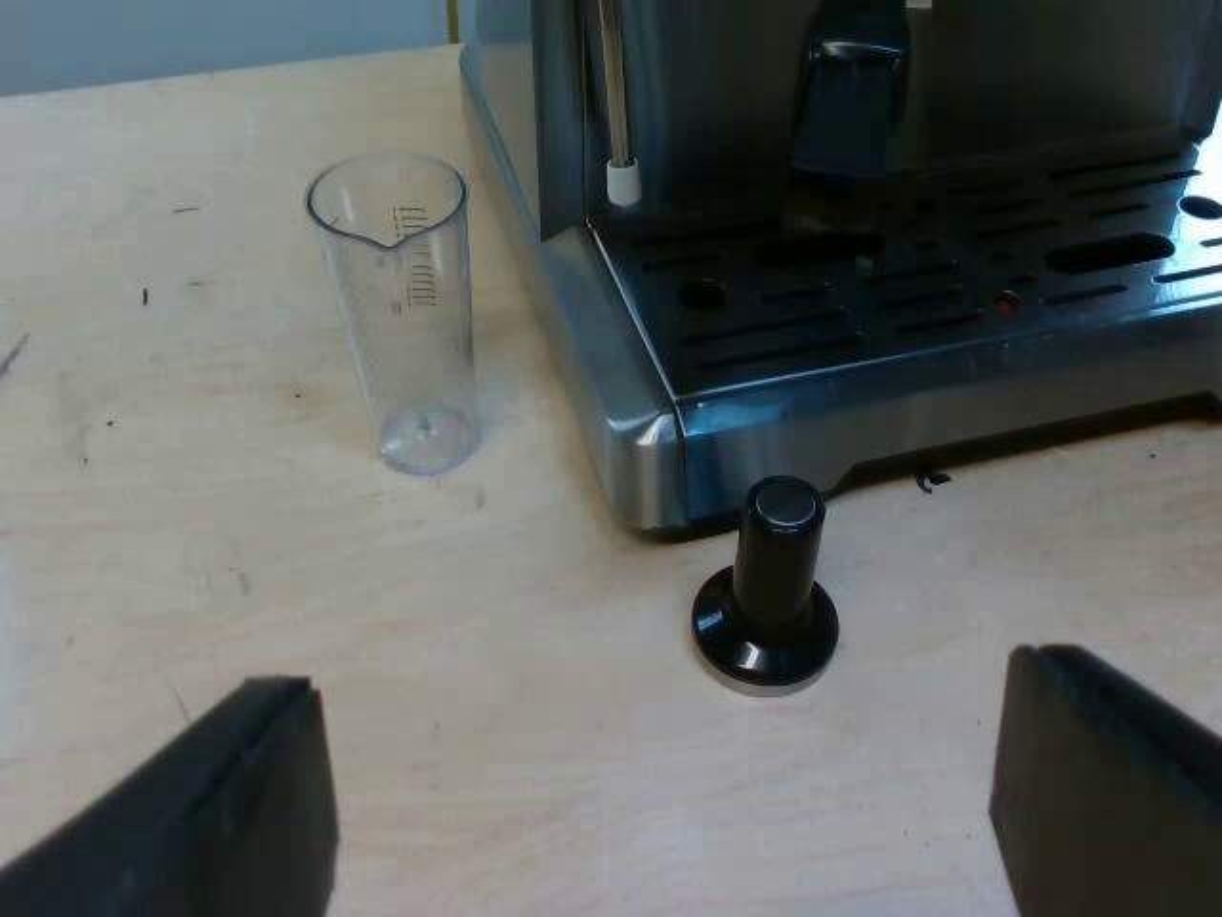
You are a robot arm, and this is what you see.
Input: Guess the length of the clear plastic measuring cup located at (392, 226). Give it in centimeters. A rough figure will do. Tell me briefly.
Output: I'd say 12cm.
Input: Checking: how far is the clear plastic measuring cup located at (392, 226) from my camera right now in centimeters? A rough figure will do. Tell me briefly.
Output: 40cm, roughly.
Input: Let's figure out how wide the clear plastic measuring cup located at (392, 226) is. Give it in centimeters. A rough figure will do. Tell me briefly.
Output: It's about 4cm across.
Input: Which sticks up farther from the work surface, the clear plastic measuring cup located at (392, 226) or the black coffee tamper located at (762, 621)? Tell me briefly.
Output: It's the clear plastic measuring cup.
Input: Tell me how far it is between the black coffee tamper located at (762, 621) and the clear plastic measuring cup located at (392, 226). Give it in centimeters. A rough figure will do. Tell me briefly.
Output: roughly 18cm
